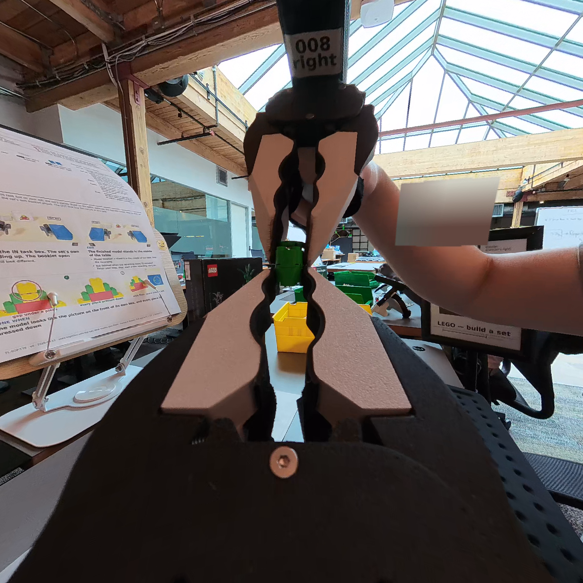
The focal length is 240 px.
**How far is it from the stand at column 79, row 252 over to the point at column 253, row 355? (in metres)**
0.479 metres.

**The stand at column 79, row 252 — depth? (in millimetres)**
406 millimetres.

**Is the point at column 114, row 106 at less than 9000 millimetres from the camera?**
Yep.

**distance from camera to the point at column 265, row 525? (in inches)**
1.7 inches.

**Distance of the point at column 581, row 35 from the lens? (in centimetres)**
392.8 centimetres.

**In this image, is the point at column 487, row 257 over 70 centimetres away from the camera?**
Nope.

